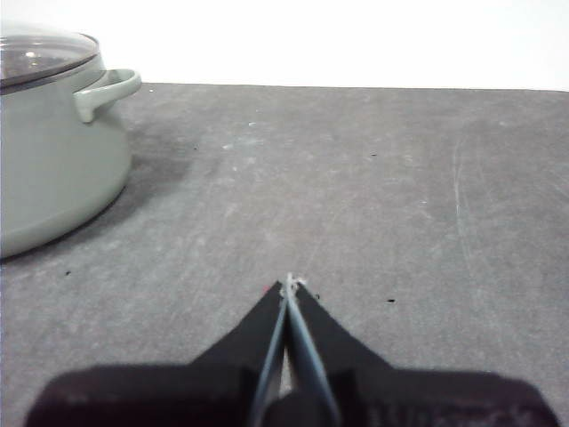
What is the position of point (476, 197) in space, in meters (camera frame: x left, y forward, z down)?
(-0.188, 0.408, -0.015)

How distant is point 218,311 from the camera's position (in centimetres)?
28.6

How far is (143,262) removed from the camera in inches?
12.97

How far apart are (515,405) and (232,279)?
27.1 cm

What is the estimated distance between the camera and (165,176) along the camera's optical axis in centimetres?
45.0

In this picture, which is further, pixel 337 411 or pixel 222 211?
pixel 222 211

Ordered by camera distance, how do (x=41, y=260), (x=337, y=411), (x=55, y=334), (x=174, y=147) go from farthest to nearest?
(x=174, y=147), (x=41, y=260), (x=55, y=334), (x=337, y=411)

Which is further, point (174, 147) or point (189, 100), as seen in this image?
point (189, 100)

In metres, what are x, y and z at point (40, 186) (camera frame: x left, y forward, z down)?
(0.190, 0.305, -0.020)

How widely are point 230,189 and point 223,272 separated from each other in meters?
0.128

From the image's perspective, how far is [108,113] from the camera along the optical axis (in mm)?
344

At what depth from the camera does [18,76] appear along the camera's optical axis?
0.890ft

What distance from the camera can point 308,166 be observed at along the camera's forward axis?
0.468 metres

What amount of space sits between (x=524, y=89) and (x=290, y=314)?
2.433ft

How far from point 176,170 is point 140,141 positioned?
10.2cm

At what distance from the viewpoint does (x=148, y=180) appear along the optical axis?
44.2 centimetres

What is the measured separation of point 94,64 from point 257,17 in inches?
15.92

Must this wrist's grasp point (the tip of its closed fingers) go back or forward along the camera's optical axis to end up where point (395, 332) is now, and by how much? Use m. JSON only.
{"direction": "forward", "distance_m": 0.134}

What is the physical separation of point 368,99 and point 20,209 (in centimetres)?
52.3

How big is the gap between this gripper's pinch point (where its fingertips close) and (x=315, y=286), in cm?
17.4

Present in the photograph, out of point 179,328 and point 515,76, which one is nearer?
point 179,328

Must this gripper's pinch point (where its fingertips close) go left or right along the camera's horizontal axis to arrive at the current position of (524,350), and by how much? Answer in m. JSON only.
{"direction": "right", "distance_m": 0.148}

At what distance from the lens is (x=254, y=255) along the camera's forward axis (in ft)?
1.099

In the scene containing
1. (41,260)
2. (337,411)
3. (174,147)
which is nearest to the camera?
(337,411)

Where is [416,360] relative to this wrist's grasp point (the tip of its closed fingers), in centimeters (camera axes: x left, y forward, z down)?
(-7.8, 11.6, 6.6)

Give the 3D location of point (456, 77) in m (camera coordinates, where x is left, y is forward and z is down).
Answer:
(-0.282, 0.689, -0.230)

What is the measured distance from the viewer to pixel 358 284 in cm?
30.6
